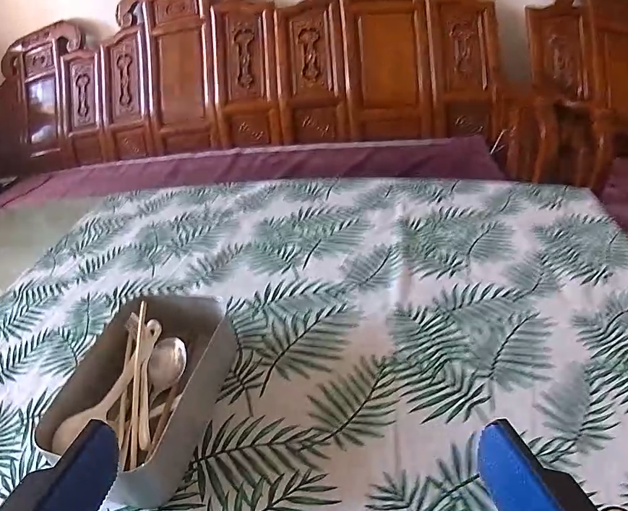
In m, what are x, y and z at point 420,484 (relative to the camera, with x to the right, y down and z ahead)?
(0.080, 0.166, 0.289)

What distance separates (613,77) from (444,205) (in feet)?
3.316

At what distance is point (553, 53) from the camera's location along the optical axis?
115.3 centimetres

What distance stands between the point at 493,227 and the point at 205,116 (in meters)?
1.146

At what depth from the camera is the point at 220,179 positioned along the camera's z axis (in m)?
1.197

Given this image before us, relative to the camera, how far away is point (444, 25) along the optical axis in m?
1.208

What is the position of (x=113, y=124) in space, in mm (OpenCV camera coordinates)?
(-759, -518, 1541)

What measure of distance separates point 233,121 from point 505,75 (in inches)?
35.60

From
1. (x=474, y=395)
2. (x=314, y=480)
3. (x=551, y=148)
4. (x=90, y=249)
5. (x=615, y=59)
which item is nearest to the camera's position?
(x=314, y=480)

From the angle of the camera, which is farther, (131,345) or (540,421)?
(131,345)

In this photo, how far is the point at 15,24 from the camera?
4.837 ft

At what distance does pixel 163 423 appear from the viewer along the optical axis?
34.9 centimetres

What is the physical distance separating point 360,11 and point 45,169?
141.8 centimetres

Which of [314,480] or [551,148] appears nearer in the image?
[314,480]

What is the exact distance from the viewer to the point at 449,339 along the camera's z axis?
0.422m

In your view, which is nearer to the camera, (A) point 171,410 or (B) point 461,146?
(A) point 171,410

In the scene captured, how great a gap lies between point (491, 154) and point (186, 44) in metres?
1.064

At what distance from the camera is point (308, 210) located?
70.2 centimetres

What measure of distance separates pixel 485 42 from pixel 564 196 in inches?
29.74

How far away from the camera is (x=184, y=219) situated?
0.726 metres

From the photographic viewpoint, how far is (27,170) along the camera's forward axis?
1684mm

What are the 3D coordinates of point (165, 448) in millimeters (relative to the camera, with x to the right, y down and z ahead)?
(-107, 137, 287)

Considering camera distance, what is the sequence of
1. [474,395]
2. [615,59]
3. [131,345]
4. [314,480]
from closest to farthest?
[314,480], [474,395], [131,345], [615,59]
